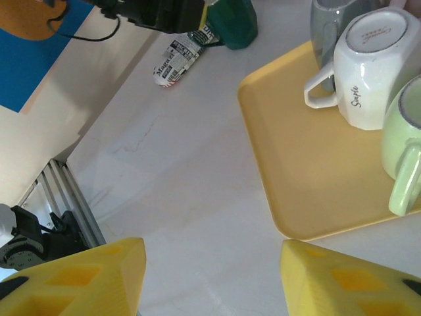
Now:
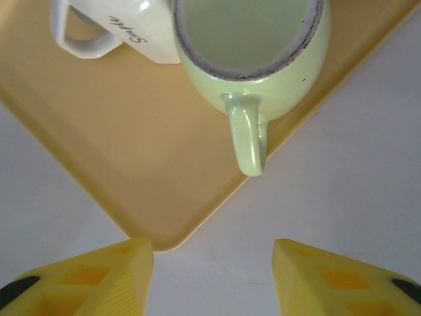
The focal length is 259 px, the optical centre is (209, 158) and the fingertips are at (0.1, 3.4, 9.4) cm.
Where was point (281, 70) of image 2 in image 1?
out of view
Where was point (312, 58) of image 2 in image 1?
out of view
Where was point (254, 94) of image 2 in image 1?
out of view
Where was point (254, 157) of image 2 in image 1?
[404, 199]
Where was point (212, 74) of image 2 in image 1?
[411, 124]
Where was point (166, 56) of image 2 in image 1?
[363, 121]
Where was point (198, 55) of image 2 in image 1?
[406, 114]
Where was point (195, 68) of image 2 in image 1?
[401, 119]
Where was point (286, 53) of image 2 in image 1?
out of view
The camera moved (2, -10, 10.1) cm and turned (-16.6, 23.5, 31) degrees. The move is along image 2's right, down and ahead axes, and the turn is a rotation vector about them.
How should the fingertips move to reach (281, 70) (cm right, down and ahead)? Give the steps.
Match in image 1: out of view, so can't triangulate
Estimated depth ~ 9.7 cm
Right of the camera = (x - centre x) * depth / focal length = (281 - 209) * 9.7 / 259 = 2.7 cm
Down from the camera = (y - centre y) * depth / focal length = (70 - 158) * 9.7 / 259 = -3.3 cm
From the fingertips = (right, down, depth) - fingertips = (2.7, -3.3, 9.7) - (0.1, 3.4, 9.4) = (2.6, -6.7, 0.3) cm
Would closing now pinch that exact spot? no
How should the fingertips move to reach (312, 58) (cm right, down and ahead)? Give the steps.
Match in image 1: out of view, so can't triangulate
Estimated depth ~ 10.2 cm
Right of the camera = (x - centre x) * depth / focal length = (312 - 209) * 10.2 / 259 = 4.1 cm
Down from the camera = (y - centre y) * depth / focal length = (58 - 158) * 10.2 / 259 = -3.9 cm
From the fingertips = (right, down, depth) - fingertips = (4.1, -3.9, 10.2) - (0.1, 3.4, 9.4) = (4.0, -7.3, 0.8) cm
Would closing now pinch that exact spot? no
